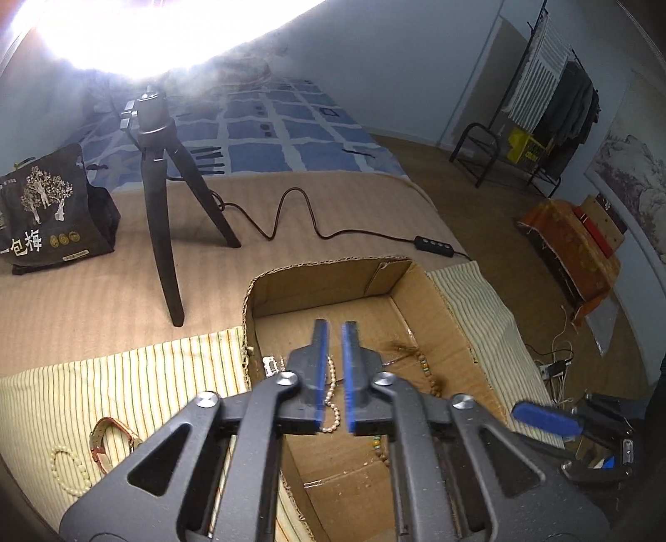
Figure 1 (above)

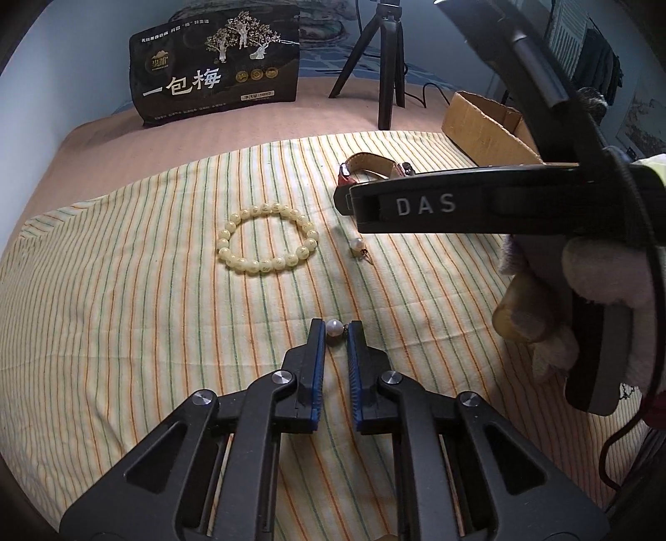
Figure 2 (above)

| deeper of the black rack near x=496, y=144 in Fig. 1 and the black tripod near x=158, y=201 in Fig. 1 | the black rack |
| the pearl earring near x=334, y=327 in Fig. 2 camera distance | 12 centimeters |
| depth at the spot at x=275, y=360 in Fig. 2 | 11 centimeters |
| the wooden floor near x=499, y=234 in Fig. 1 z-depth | 116 centimeters |
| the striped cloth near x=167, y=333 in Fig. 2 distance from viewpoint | 11 centimeters |
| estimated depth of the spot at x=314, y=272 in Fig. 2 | 14 centimeters |
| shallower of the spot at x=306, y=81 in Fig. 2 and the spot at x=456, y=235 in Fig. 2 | the spot at x=456, y=235 in Fig. 2 |
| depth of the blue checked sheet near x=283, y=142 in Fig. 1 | 52 centimeters |
